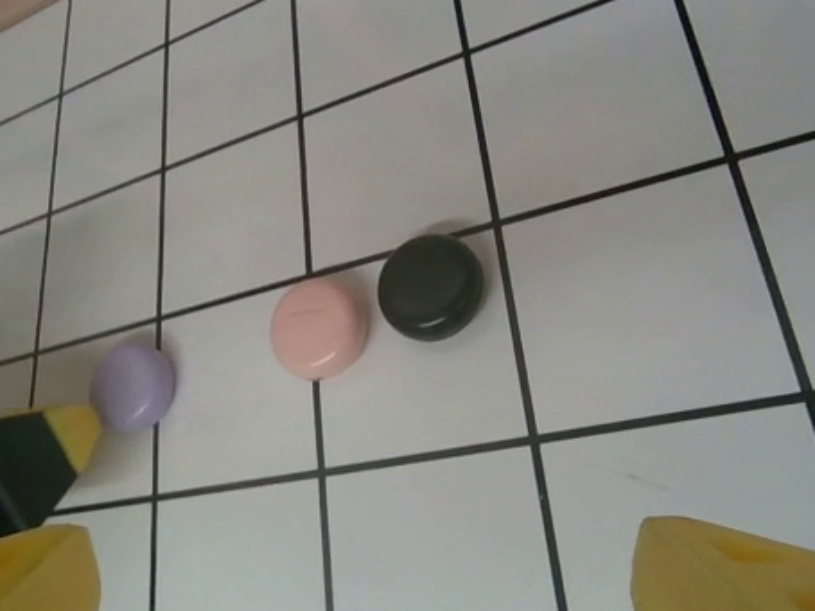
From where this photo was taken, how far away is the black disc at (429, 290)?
0.312 m.
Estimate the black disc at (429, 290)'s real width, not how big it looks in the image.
0.048 m.
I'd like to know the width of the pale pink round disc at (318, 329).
0.046 m.
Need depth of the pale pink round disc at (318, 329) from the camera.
0.331 m.
